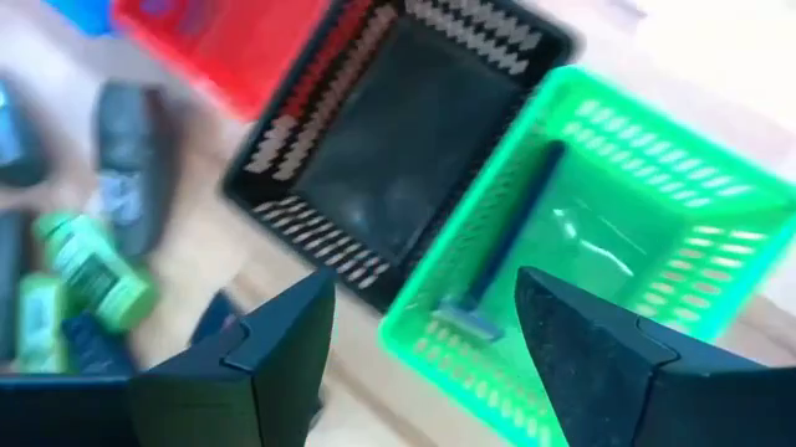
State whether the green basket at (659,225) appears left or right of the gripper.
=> right
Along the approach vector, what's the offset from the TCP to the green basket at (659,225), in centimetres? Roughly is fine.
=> 11 centimetres
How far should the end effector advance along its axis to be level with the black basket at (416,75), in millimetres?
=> 166 millimetres
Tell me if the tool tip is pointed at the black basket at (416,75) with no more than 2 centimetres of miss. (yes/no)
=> no
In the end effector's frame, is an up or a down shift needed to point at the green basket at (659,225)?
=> down
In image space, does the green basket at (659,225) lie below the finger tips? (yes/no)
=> no
